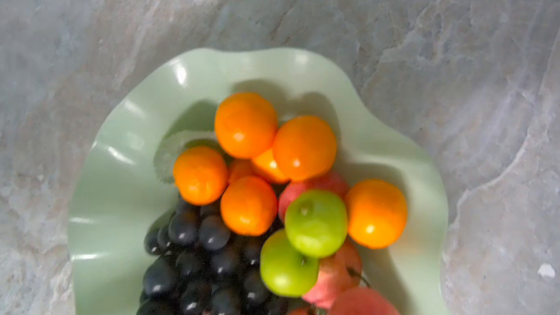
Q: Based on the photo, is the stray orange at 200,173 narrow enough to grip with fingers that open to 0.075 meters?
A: Yes
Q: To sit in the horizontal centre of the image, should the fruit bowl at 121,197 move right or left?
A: Right
